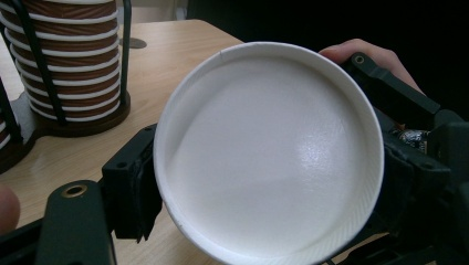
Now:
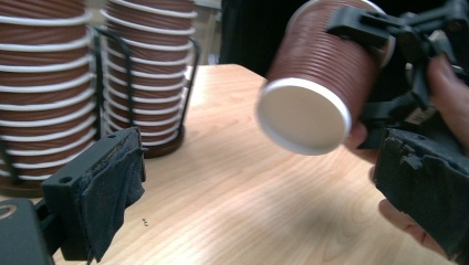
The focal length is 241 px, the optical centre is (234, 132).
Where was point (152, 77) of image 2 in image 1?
[68, 40]
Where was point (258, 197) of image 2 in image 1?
hidden
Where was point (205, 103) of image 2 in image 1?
[158, 66]
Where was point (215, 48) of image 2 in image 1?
[182, 0]
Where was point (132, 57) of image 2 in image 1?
[32, 14]
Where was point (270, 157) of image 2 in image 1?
hidden
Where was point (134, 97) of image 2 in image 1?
[50, 66]
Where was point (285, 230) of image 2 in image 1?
hidden
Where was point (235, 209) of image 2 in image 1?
hidden
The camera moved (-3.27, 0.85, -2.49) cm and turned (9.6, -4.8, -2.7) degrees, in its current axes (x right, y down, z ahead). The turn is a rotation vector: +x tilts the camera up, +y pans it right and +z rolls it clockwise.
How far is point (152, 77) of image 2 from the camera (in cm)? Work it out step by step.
Same point in image 1: (68, 40)
Lens distortion: small
With the camera's turn undone = (68, 40) rotated by (-9.6, 4.8, 2.7) degrees = (106, 81)
Parallax in x = 106 - 152 = -46 px
Pixels from centre = 106 - 234 = -128 px
Depth = (focal length * move right - pixels from centre * move ahead) / parallax = (241 * (-3.27) - (-128) * (-2.49)) / (-46) = (-788.07 - 318.72) / (-46) = -1106.79 / (-46) = 24.1 cm
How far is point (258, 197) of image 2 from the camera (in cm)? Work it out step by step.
Same point in image 1: hidden, so can't triangulate
Estimated depth ~ 26.6 cm
